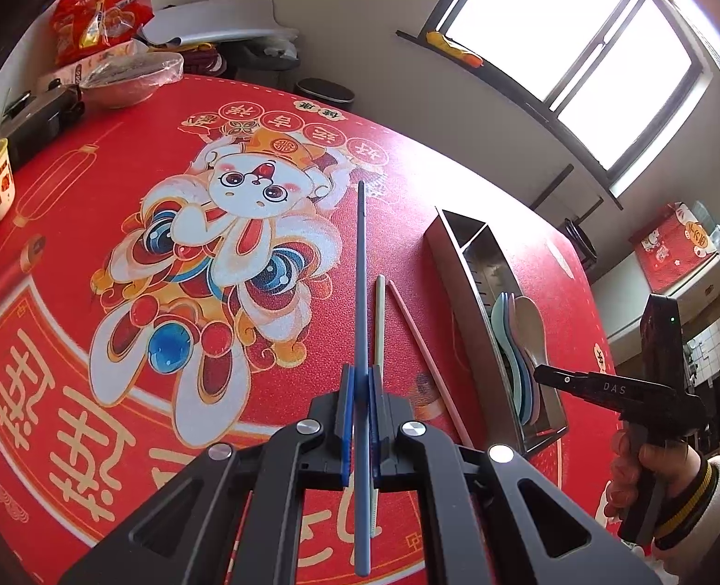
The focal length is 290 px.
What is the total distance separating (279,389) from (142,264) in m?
0.154

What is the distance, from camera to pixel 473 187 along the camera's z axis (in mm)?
496

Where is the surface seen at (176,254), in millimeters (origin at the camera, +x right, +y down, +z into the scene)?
(-155, -33, 204)

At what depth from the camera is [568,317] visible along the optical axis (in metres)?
0.406

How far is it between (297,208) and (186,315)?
0.157 meters

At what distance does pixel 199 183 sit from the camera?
0.828 feet

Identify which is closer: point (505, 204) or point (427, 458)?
point (427, 458)

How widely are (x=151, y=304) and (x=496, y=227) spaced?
495mm

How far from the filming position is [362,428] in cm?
10.1

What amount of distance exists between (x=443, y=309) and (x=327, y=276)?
0.124 meters

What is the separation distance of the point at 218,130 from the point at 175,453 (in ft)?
1.245

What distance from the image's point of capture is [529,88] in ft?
3.031

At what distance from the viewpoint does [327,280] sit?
250 millimetres

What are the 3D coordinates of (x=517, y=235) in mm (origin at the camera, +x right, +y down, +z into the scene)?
(292, -106, 467)

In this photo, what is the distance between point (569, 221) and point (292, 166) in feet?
4.515

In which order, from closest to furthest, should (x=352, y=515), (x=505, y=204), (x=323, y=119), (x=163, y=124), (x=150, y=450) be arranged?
(x=150, y=450) → (x=352, y=515) → (x=163, y=124) → (x=323, y=119) → (x=505, y=204)

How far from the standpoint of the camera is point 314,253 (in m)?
0.261

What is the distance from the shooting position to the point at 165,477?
0.120 m

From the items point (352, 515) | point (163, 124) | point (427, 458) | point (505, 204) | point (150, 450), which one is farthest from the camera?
point (505, 204)

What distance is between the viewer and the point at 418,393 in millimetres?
224

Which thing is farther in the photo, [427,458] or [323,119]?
[323,119]

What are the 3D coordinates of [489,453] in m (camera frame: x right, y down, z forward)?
(0.036, 0.044, 0.064)

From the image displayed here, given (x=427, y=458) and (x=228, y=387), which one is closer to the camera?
(x=427, y=458)
